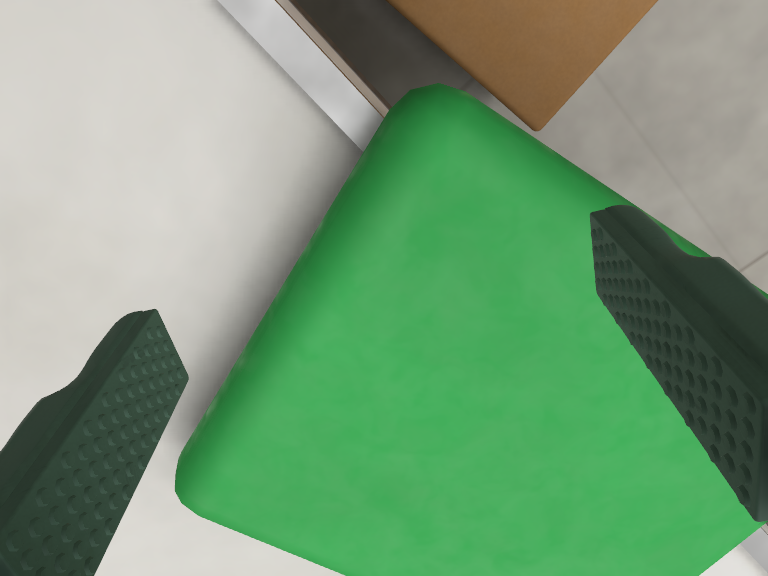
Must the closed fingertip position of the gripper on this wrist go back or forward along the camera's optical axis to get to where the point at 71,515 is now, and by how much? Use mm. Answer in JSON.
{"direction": "back", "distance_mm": 44}

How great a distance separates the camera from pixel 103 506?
0.110m

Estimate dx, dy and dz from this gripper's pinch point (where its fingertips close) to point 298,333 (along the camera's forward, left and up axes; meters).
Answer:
(0.321, 0.065, -0.032)

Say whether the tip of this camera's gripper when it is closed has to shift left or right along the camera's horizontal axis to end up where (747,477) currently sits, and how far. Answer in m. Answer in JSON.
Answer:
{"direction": "right", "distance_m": 0.052}

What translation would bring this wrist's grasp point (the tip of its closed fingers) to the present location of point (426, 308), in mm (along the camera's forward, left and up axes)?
(307, -34, -12)

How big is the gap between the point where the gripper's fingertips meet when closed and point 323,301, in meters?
0.310

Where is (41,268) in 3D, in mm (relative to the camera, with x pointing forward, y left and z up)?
(536, 307, 17)

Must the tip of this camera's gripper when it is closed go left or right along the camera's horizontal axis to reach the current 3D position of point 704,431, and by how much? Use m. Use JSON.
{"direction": "right", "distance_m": 0.053}

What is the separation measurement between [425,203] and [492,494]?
284 millimetres

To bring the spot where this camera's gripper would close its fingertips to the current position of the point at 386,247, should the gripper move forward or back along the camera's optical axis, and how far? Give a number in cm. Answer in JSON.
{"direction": "forward", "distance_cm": 28.4}

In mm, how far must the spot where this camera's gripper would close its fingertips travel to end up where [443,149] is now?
274

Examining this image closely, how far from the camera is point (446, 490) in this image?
0.538 metres

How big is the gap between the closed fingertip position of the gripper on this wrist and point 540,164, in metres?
0.307

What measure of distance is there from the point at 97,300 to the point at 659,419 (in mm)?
507

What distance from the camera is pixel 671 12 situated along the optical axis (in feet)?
3.963

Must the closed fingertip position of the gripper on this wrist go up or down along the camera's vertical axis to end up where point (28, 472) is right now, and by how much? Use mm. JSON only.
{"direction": "down", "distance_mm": 27}

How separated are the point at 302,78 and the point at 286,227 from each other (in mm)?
126

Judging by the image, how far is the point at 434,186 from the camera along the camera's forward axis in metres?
0.410

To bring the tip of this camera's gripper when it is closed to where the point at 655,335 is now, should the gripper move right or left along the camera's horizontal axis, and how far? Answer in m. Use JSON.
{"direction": "right", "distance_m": 0.051}

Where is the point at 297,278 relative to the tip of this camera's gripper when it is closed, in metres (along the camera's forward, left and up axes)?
(0.321, 0.066, 0.011)
